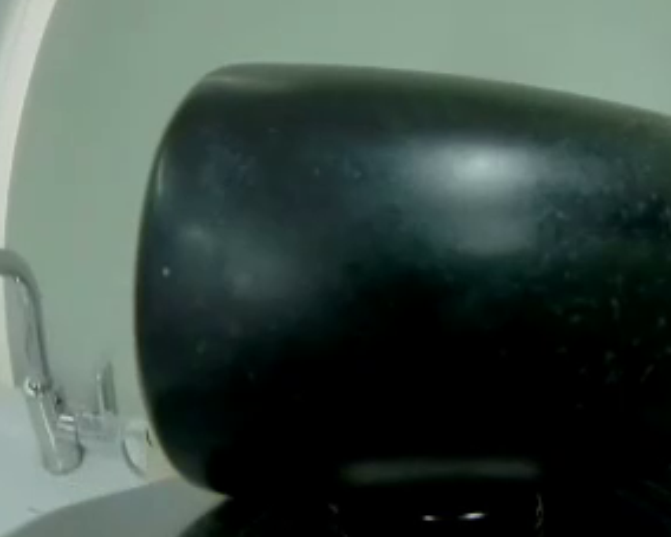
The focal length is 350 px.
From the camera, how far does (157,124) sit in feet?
1.701

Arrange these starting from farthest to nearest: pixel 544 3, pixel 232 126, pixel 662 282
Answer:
pixel 544 3, pixel 232 126, pixel 662 282

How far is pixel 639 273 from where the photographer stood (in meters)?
0.048

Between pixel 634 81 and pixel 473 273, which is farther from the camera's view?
pixel 634 81

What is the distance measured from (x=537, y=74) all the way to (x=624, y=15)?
0.272 meters

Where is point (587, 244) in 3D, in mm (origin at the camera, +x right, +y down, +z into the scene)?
(42, -4, 50)

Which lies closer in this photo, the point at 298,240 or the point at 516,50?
the point at 298,240

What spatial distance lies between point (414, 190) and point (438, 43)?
0.559 meters

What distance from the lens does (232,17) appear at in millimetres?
484

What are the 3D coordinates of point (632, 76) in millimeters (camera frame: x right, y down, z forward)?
(546, -385, 475)

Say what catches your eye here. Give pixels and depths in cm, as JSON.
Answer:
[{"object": "barrel", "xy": [476, 282], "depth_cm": 5.5}]

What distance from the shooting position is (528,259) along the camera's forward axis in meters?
0.053

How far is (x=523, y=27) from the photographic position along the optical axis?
469 millimetres

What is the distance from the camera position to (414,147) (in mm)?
60

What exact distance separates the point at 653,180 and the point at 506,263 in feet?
0.119

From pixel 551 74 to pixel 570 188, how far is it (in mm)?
624

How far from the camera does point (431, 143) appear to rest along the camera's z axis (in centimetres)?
6.0

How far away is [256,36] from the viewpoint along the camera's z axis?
49.0cm
